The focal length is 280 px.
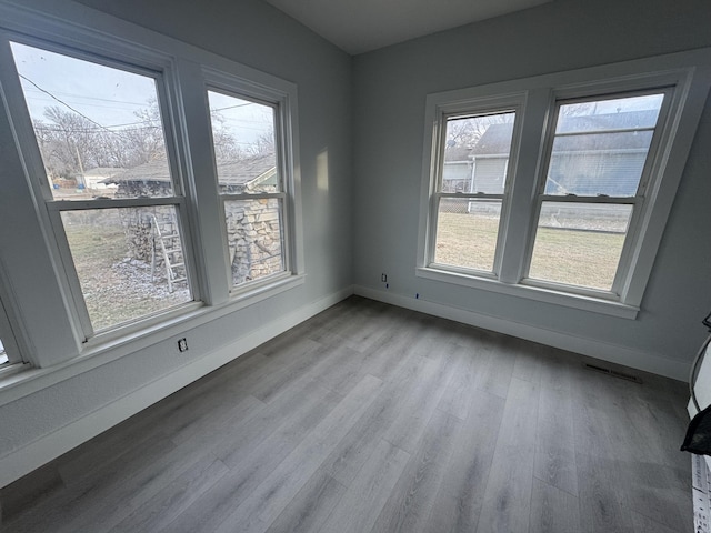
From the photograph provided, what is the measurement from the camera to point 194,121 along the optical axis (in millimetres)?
1871

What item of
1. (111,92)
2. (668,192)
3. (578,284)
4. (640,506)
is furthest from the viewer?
(578,284)

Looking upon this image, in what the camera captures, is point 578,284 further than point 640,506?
Yes

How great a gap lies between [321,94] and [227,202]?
4.91 ft

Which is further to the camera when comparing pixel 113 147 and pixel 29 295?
pixel 113 147

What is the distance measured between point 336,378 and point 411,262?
63.4 inches

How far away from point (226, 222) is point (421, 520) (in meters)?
2.19

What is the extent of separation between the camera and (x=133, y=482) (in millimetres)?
1400

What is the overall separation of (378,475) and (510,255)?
2125 millimetres

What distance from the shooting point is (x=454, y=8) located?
7.16 feet

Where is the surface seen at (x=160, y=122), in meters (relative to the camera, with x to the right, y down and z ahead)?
(-1.24, -0.92, 1.79)

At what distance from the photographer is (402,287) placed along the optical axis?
133 inches

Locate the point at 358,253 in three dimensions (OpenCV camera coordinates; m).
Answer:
(0.04, -0.17, 3.64)

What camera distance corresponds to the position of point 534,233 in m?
2.52

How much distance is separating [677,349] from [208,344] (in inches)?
141

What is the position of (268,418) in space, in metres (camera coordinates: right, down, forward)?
(-0.56, 0.97, 1.79)

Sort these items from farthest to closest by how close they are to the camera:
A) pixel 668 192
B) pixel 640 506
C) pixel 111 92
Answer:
pixel 668 192, pixel 111 92, pixel 640 506

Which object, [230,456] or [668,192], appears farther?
[668,192]

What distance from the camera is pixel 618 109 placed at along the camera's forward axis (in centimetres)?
209

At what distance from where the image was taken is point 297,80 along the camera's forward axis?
2520 mm

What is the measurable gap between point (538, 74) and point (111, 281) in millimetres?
3368

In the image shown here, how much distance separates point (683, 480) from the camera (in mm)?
1408

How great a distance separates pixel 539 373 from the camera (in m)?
2.22
